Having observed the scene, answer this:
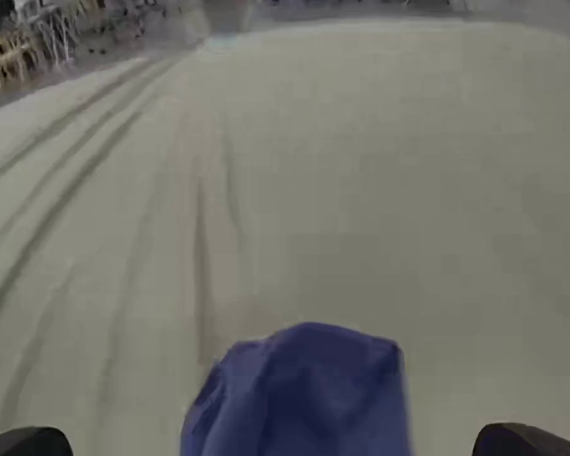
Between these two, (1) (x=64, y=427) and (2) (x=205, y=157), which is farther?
(2) (x=205, y=157)

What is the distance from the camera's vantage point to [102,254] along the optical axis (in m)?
0.285

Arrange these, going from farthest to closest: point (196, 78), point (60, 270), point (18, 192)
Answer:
point (196, 78)
point (18, 192)
point (60, 270)

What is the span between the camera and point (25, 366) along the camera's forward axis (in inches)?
8.47

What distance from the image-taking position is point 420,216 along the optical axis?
0.262m

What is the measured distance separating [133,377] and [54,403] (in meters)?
0.067

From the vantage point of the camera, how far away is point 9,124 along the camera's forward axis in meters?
0.630

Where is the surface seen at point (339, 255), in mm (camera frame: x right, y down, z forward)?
(38, 19, 247)

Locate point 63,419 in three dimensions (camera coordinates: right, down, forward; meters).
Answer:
(-0.145, 0.123, 0.185)

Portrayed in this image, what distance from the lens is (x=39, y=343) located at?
0.229 meters

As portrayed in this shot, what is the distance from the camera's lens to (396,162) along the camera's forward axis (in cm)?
31.1

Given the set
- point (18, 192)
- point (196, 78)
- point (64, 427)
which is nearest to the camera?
point (64, 427)

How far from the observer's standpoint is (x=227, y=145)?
0.371 metres

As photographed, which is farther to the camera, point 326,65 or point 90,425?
point 326,65

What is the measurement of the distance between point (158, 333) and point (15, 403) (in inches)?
5.11

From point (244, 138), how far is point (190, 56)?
1.250 feet

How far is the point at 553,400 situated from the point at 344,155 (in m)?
0.260

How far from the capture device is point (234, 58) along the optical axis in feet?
1.893

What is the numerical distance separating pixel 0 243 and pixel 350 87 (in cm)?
45.9

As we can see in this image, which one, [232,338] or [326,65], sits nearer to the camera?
[232,338]

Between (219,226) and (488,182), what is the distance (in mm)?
230

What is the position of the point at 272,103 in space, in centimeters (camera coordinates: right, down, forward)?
(-1.5, -15.2, 42.5)

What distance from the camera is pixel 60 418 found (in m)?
0.185
